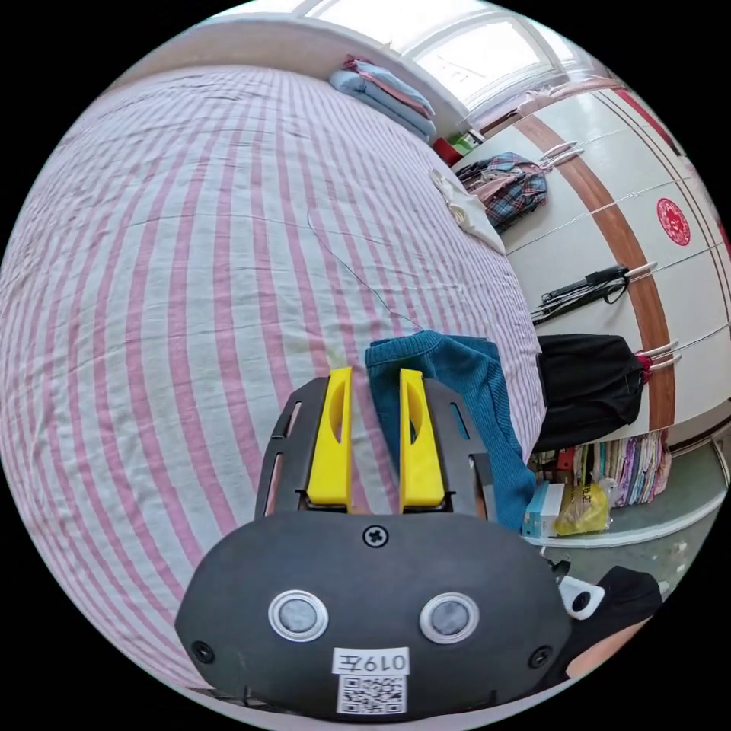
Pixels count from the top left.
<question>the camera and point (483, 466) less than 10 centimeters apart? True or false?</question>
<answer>true</answer>
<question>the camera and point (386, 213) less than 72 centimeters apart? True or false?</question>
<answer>true</answer>
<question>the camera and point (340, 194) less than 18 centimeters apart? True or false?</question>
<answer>false</answer>
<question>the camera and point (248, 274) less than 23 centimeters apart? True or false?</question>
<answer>true</answer>
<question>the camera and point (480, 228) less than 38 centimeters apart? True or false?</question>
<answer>false</answer>
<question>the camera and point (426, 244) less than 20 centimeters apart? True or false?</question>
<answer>false</answer>
